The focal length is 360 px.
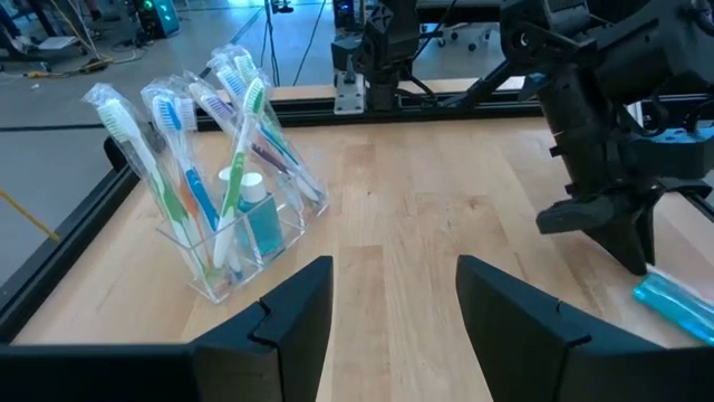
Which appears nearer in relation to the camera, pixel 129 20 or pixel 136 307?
pixel 136 307

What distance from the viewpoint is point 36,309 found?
35.3 cm

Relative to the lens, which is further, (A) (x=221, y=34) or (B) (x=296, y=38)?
(A) (x=221, y=34)

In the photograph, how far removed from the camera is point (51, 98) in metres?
2.94

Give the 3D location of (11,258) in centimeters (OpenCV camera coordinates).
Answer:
(-156.2, 24.2, 160.4)

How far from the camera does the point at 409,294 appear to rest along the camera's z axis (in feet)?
1.14

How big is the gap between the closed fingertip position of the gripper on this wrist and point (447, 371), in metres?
0.22

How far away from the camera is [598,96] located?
318 mm

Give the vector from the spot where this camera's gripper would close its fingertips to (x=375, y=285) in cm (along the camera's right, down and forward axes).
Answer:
(0.5, 6.1, 24.9)

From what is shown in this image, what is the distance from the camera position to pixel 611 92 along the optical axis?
0.30 metres

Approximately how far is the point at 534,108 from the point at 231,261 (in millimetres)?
535

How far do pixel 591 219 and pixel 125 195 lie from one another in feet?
1.80

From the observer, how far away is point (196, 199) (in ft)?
1.06

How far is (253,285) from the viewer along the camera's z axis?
36.7cm

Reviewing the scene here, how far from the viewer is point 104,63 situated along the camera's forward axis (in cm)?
345.9

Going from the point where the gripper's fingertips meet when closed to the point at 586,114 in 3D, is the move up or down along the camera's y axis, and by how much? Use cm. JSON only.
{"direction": "up", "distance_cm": 10.0}

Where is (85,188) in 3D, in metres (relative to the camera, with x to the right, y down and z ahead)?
(-1.527, -0.091, 1.987)

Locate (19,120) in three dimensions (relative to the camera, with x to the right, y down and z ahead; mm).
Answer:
(-2523, -626, 2650)

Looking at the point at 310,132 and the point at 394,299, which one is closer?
the point at 394,299

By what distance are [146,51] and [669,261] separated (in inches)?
179.02

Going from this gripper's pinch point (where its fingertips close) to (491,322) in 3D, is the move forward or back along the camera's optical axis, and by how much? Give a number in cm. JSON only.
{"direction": "back", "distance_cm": 2.6}

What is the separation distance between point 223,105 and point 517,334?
0.33m

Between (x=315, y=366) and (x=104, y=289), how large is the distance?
387 millimetres

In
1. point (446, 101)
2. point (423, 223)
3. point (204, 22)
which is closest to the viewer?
point (423, 223)

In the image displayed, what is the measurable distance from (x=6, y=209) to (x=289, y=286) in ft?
8.48

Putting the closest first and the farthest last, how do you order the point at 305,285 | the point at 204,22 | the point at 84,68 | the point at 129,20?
the point at 305,285
the point at 84,68
the point at 129,20
the point at 204,22

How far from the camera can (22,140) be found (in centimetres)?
246.0
